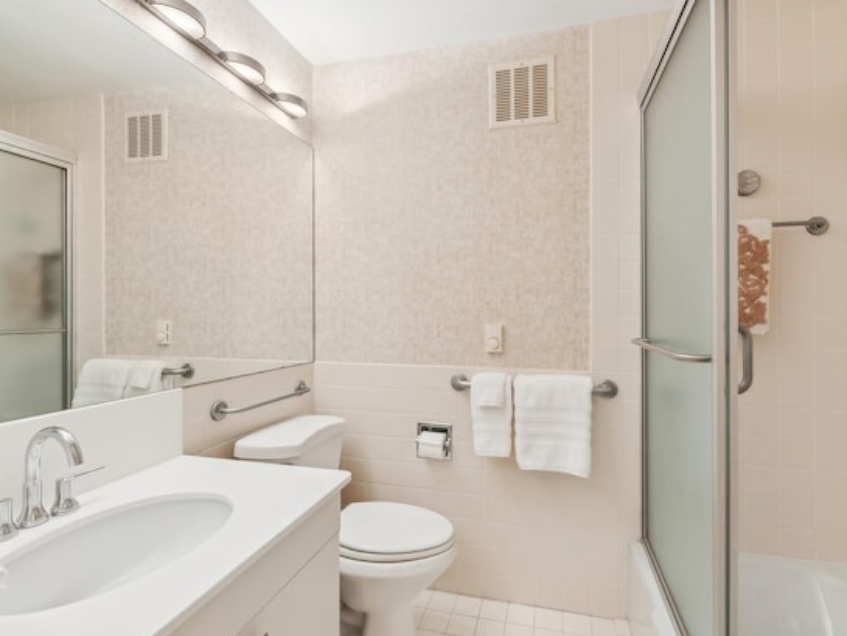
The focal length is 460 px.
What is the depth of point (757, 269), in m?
1.487
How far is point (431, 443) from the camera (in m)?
1.812
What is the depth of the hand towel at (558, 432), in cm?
166.1
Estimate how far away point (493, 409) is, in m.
1.713
